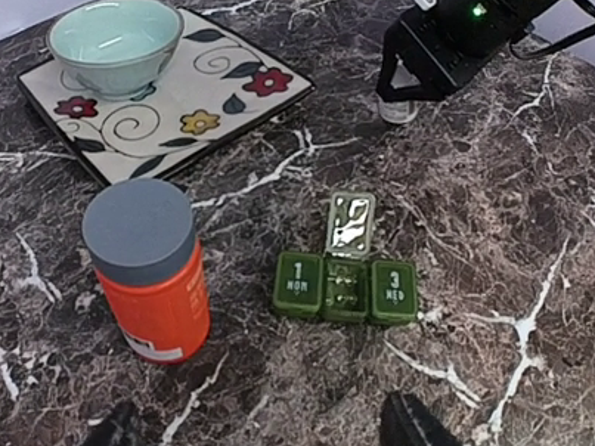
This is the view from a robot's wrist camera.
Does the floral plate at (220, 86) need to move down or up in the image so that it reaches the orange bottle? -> down
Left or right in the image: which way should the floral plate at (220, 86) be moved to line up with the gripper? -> right
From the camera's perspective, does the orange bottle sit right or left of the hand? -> left
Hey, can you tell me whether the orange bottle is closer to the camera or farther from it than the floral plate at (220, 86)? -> closer
